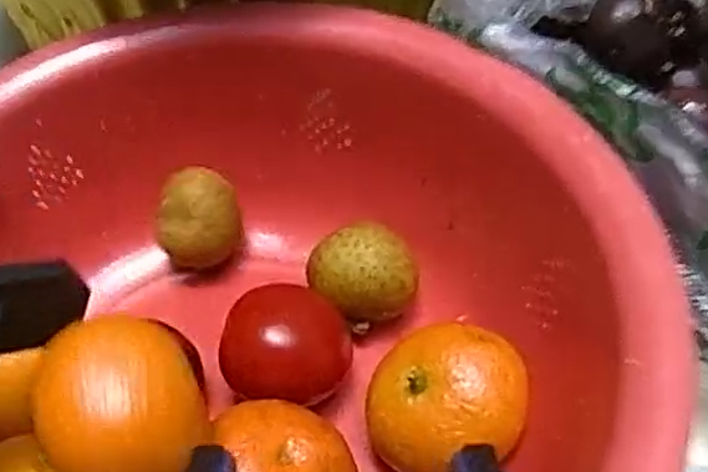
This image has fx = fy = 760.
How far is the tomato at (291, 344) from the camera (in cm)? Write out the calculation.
Real size ≈ 3.2 cm
Endpoints: (220, 338), (354, 350)
Size in pixels = sqrt((354 - 220)^2 + (350 - 338)^2) = 135 px
Depth = focal length * real size / size in pixels = 760 * 3.2 / 135 = 18.0 cm
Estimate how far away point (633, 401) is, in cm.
13.0
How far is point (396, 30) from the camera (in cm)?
19.4
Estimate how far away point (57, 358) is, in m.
0.134
